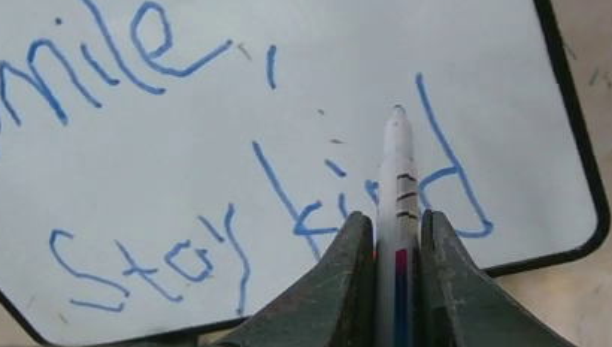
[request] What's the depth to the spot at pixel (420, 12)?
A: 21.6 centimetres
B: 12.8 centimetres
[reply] A
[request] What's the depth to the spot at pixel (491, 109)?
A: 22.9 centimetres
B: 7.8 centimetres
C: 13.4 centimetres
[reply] A
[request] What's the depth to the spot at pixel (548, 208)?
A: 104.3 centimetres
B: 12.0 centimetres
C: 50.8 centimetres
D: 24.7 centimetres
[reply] D
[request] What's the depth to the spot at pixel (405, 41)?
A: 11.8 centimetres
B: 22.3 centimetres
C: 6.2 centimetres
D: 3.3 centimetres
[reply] B
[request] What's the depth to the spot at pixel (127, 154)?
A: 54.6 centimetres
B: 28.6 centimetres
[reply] B
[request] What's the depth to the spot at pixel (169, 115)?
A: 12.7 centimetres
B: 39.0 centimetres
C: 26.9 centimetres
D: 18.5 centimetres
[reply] C
